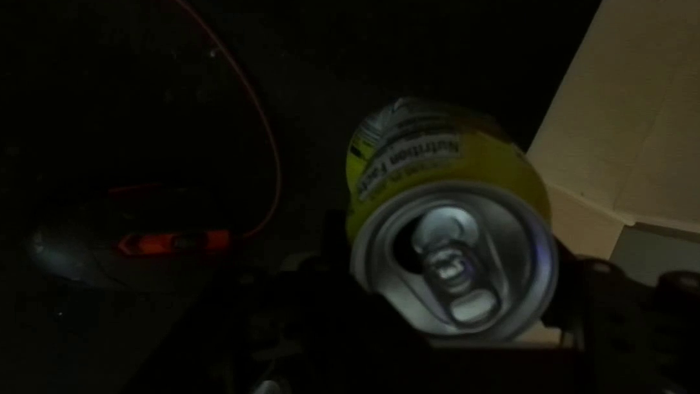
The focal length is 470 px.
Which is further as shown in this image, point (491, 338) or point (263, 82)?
point (263, 82)

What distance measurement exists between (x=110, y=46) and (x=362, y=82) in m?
0.151

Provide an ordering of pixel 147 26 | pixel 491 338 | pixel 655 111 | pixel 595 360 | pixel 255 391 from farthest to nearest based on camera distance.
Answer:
1. pixel 655 111
2. pixel 147 26
3. pixel 491 338
4. pixel 255 391
5. pixel 595 360

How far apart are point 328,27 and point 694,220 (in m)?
0.245

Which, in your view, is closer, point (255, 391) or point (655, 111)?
point (255, 391)

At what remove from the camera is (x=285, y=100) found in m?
0.294

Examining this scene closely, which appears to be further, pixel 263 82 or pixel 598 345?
pixel 263 82

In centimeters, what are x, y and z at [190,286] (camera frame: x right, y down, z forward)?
(-9.5, 5.3, 28.2)

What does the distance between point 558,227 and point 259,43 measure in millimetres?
248

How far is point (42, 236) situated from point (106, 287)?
1.72 inches

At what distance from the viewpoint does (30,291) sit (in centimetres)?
28.6

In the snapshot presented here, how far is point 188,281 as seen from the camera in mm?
280

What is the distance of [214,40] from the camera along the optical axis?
283 mm

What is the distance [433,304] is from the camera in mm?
134

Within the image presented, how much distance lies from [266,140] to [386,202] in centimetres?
18.5

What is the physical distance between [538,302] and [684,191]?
22.1 centimetres

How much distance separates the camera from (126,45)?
0.277 m

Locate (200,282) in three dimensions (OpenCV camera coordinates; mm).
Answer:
(-89, 51, 284)

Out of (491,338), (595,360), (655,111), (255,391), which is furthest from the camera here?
(655,111)

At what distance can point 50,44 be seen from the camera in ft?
0.886

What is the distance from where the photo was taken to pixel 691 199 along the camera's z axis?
284 mm

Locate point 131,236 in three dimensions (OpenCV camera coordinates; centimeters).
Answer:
(-12.1, 2.2, 26.3)

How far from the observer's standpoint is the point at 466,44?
307 mm
